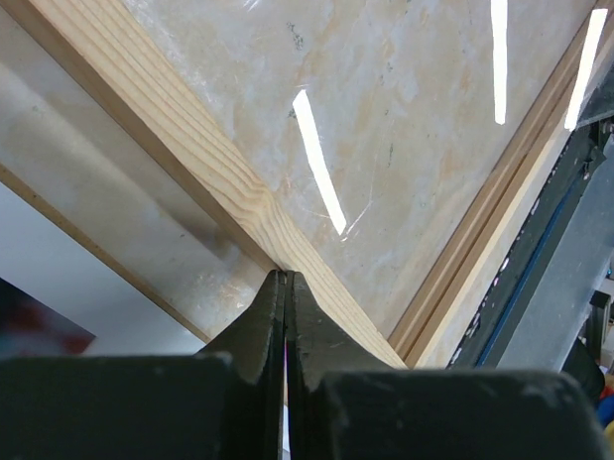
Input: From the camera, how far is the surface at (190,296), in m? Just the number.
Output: 0.15
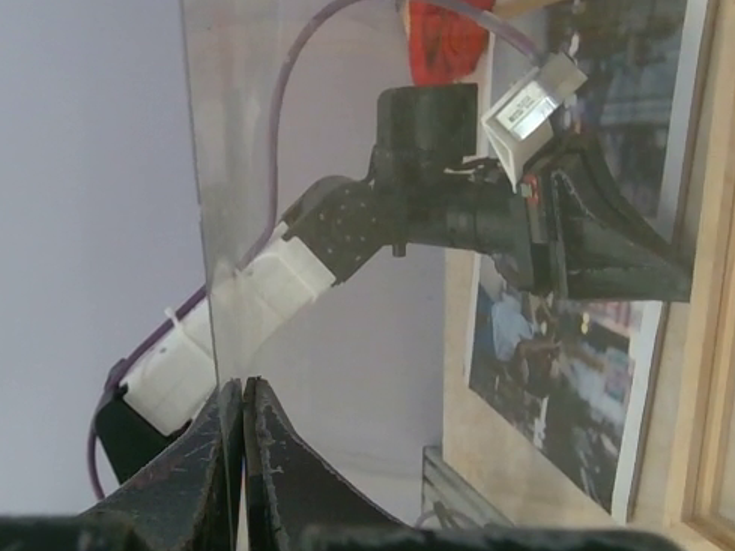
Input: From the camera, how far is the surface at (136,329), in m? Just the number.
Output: 0.81
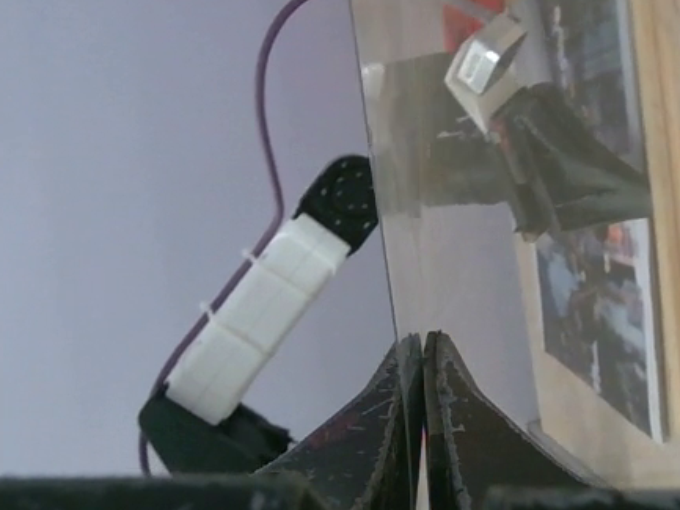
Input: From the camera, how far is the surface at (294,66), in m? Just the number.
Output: 0.92
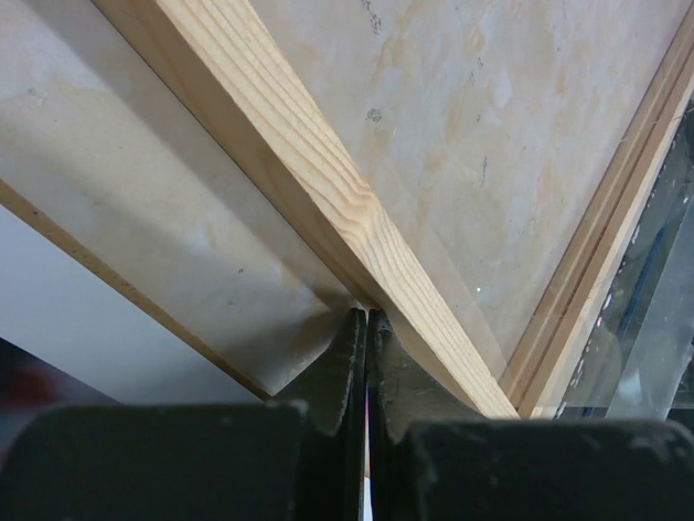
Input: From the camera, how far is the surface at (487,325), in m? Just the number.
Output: 0.22
